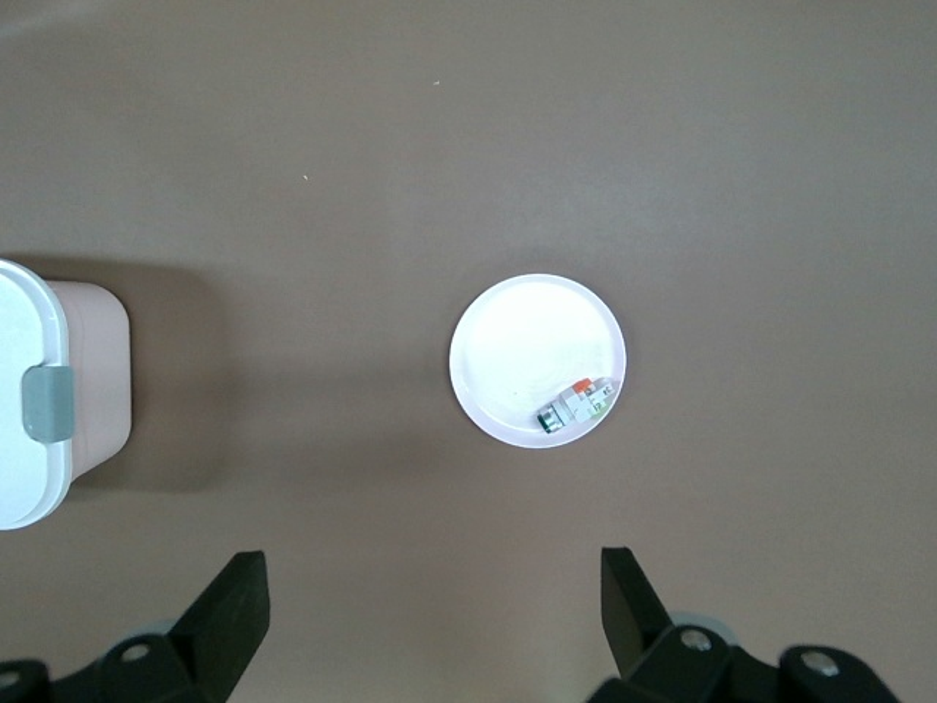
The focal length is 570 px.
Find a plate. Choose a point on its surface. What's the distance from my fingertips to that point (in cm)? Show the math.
Where the fingertips would meet: at (434, 560), depth ≈ 16.4 cm
Plate: at (538, 333), depth ≈ 60.5 cm
Ahead = object depth - fingertip depth = 60.5 - 16.4 = 44.1 cm
Right of the fingertips ≈ 8.2 cm
Down from the fingertips ≈ -8.2 cm
Straight-line distance = √(ahead² + right² + down²) = √(44.1² + 8.2² + (-8.2)²) = 45.6 cm
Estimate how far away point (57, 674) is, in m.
0.68
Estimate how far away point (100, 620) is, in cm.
67.0
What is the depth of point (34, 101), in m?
0.59
